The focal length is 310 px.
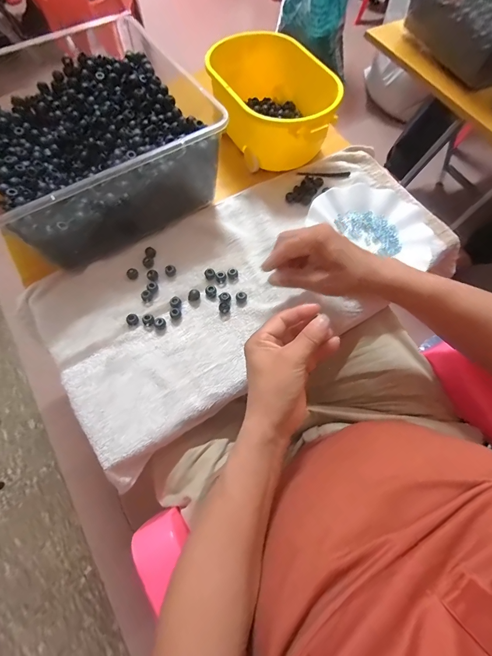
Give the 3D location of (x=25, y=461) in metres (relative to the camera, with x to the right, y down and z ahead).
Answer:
(-0.570, 0.346, 0.808)

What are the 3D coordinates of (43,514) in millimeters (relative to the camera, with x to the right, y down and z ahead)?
(-492, 453, 759)

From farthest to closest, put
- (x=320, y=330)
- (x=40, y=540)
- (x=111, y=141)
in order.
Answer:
(x=40, y=540)
(x=111, y=141)
(x=320, y=330)

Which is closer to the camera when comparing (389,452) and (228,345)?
(389,452)

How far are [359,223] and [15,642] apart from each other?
1.08 meters

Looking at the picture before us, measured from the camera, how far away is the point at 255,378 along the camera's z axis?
0.30m

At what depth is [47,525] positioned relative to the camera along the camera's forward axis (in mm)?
746

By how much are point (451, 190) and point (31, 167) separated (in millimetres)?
1325

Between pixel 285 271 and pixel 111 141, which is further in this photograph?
pixel 111 141

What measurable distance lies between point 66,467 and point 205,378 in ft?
2.18

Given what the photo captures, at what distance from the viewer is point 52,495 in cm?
78.2

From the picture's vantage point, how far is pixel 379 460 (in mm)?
327

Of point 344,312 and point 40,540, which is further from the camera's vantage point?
point 40,540

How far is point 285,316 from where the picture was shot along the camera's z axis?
331 mm

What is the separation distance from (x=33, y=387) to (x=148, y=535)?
73.2 cm

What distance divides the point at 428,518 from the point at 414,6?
0.97m

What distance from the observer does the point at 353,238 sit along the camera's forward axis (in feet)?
1.59

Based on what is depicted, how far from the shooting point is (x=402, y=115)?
1.33m

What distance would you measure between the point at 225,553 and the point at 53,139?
22.73 inches

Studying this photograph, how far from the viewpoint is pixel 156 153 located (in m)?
0.36

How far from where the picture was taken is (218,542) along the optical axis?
0.872ft

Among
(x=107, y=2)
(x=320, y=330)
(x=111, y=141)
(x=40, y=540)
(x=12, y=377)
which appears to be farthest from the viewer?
(x=107, y=2)

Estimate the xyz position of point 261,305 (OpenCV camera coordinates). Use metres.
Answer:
(0.023, -0.032, 0.441)
